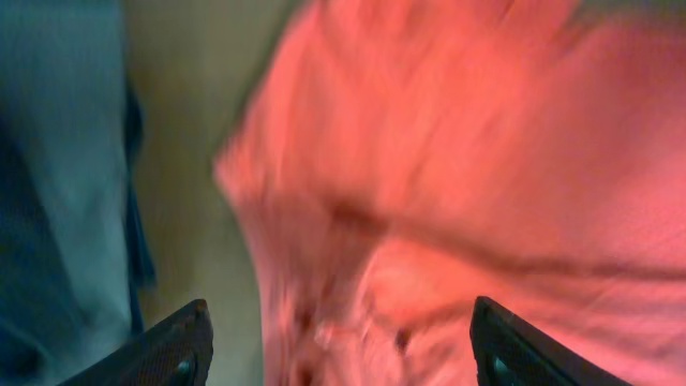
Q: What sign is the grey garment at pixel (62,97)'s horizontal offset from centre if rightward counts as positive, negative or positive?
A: negative
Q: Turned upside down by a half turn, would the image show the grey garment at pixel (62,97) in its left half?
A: no
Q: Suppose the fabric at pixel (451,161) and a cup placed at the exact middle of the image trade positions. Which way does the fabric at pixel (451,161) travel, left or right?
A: left
